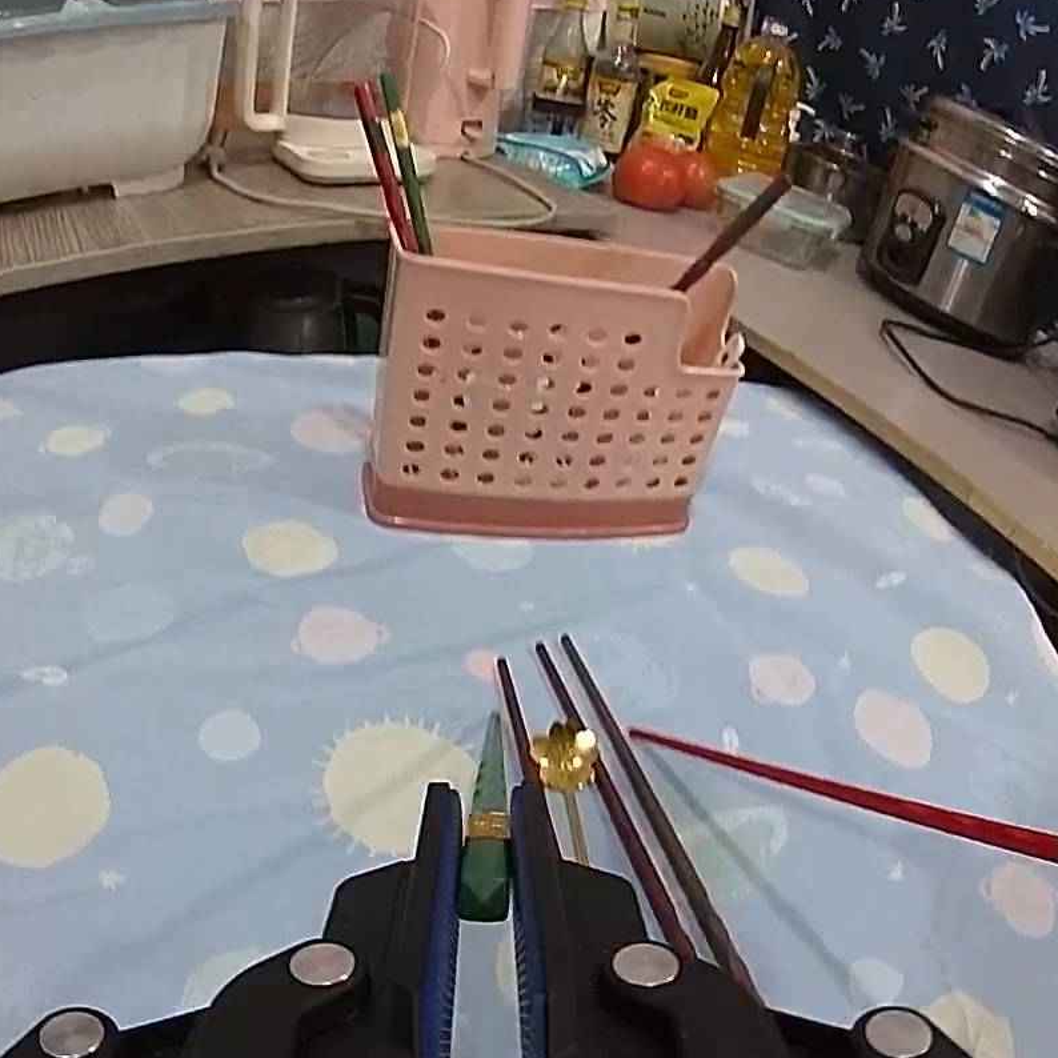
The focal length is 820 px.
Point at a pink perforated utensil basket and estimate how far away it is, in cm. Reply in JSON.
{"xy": [550, 392], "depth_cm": 38.2}
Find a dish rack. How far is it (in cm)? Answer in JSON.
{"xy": [4, 85], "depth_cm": 45.6}
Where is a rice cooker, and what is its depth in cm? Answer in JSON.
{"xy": [977, 219], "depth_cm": 69.1}
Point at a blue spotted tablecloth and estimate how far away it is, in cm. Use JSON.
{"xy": [164, 741], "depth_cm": 29.7}
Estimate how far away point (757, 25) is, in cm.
109.4
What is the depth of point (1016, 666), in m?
0.41
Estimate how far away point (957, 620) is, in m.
0.44
